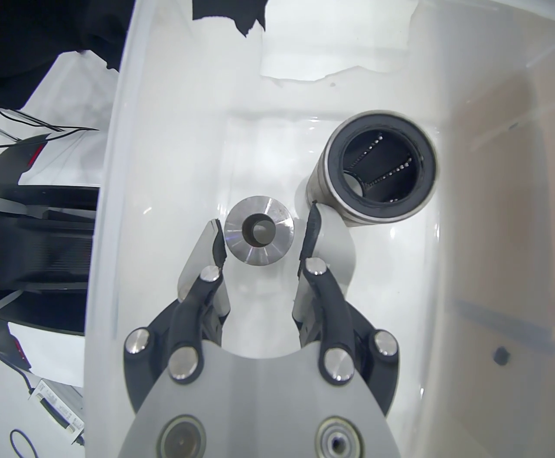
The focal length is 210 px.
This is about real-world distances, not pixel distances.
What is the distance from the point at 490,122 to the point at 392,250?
0.329ft

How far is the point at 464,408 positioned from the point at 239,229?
18.4cm

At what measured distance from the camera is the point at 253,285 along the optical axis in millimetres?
159

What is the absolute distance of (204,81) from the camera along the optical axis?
5.12 inches

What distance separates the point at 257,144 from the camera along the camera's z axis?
0.17 meters

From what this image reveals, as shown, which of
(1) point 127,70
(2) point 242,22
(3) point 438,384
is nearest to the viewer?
(1) point 127,70

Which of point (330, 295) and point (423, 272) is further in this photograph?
point (423, 272)

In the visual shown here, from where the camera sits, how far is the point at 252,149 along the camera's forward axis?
6.53 inches

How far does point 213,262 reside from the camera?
0.10 meters

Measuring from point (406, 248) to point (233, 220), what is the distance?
0.430ft

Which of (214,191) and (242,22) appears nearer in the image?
(242,22)

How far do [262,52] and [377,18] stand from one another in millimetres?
105

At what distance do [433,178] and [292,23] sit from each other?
7.18 inches

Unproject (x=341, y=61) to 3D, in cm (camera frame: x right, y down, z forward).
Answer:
(5.8, -13.1, 16.5)

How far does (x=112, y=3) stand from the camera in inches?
8.14

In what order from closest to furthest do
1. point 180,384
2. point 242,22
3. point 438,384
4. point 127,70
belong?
point 180,384 < point 127,70 < point 242,22 < point 438,384

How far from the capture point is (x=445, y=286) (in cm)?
14.3

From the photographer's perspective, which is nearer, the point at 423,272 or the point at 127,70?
the point at 127,70

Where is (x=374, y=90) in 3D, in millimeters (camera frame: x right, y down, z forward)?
(68, -84, 130)

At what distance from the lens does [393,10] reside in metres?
0.17

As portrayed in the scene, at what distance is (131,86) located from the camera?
0.07 meters

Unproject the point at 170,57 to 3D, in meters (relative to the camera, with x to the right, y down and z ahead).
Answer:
(-0.047, -0.076, 0.093)
